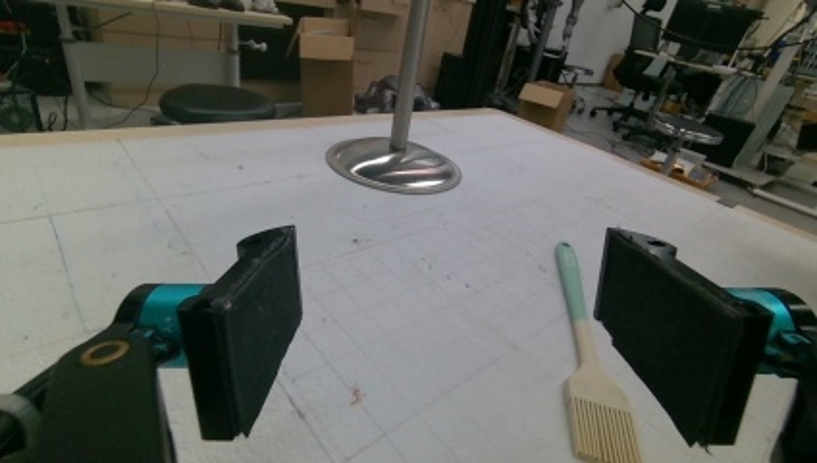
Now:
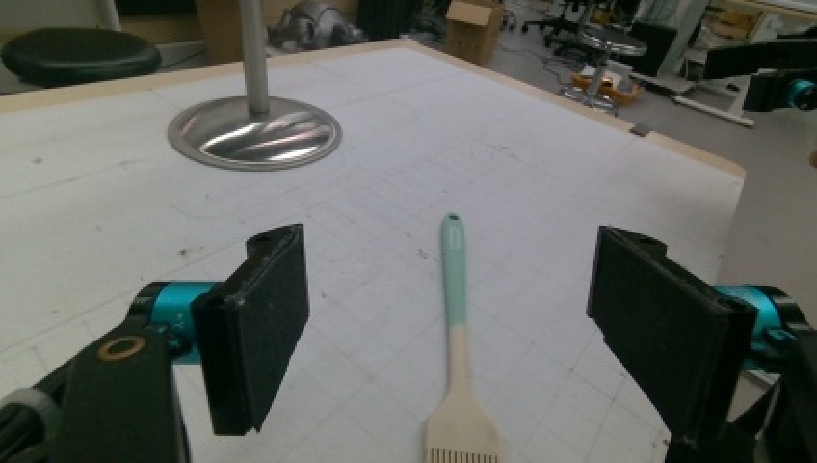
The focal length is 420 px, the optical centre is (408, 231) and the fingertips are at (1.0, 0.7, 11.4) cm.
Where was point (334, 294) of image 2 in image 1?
[475, 285]
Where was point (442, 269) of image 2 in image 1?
[560, 281]
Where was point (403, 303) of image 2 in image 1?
[532, 300]
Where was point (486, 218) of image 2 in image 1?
[591, 250]
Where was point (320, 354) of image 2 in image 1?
[472, 324]
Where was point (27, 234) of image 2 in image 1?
[246, 214]
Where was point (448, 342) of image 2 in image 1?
[574, 332]
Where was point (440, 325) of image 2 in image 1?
[565, 319]
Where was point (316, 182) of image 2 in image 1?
[447, 206]
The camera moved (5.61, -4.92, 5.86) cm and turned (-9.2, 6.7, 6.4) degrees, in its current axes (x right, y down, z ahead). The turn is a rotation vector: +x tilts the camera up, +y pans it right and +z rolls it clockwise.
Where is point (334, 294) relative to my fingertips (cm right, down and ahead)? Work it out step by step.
Same point in image 1: (475, 285)
Lens distortion: small
Without the rotation = (475, 285) rotated by (9.2, -6.7, -6.4) degrees = (427, 212)
Disparity in x = 427 - 334 = 93 px
Pixels from centre = 427 - 408 = 19 px
Depth = (focal length × move right - pixels from centre × move ahead) / disparity = (420 × 5.61 - 19 × 5.86) / 93 = (2356.2 - 111.34) / 93 = 2244.86 / 93 = 24.1 cm
Right of the camera = (x - centre x) × depth / focal length = (334 - 408) × 24.1 / 420 = -4.2 cm
Down from the camera = (y - centre y) × depth / focal length = (294 - 231) × 24.1 / 420 = 3.6 cm
From the fingertips = (right, down, depth) - fingertips = (-4.2, 3.6, 24.1) - (1.0, 0.7, 11.4) = (-5.2, 2.9, 12.7) cm
If I closed now, would that point be between the fingertips? no
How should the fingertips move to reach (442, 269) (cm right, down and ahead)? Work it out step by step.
Same point in image 1: (560, 281)
Lens distortion: small
Without the rotation = (560, 281) rotated by (9.2, -6.7, -6.4) degrees = (507, 199)
Disparity in y = 199 - 269 = -70 px
Pixels from centre = 199 - 231 = -32 px
Depth = (focal length × move down - pixels from centre × move ahead) / disparity = (420 × (-4.92) - (-32) × 5.86) / (-70) = (-2066.4 - (-187.52)) / (-70) = -1878.88 / (-70) = 26.8 cm
Right of the camera = (x - centre x) × depth / focal length = (442 - 408) × 26.8 / 420 = 2.2 cm
Down from the camera = (y - centre y) × depth / focal length = (269 - 231) × 26.8 / 420 = 2.4 cm
From the fingertips = (right, down, depth) - fingertips = (2.2, 2.4, 26.8) - (1.0, 0.7, 11.4) = (1.2, 1.7, 15.4) cm
If I closed now, would that point be between the fingertips? no
